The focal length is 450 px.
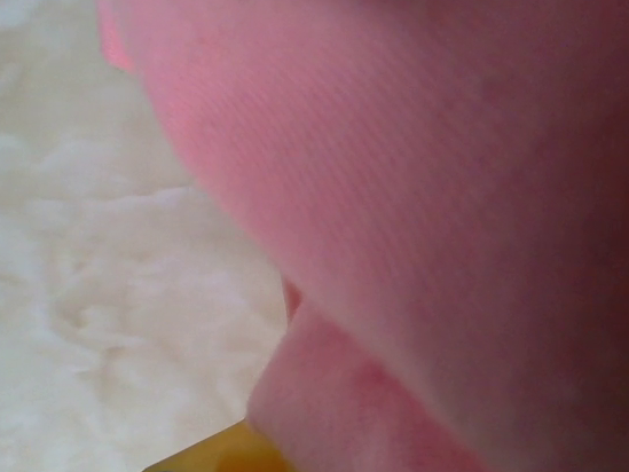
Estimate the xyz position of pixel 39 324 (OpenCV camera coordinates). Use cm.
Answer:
(-10.4, 3.3, 16.8)

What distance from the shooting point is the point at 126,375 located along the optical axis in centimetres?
16.7

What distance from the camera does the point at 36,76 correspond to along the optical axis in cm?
17.7

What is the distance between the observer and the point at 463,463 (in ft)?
0.195

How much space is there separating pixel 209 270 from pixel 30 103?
3.76 inches

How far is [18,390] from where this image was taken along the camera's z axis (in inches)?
6.51

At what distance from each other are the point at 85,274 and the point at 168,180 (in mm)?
48

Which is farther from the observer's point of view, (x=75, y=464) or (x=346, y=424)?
(x=75, y=464)

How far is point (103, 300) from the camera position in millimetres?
169

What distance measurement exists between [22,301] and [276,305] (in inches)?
3.78

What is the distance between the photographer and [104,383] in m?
0.166

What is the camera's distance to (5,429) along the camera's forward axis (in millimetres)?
164

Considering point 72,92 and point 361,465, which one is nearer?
point 361,465

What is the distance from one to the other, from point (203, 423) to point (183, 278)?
55 millimetres

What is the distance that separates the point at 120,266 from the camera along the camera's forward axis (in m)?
0.171

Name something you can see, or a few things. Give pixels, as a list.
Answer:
- pink cloth (432, 203)

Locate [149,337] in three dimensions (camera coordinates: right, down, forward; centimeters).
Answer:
(-6.2, 3.8, 16.9)

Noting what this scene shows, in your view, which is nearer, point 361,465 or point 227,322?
point 361,465
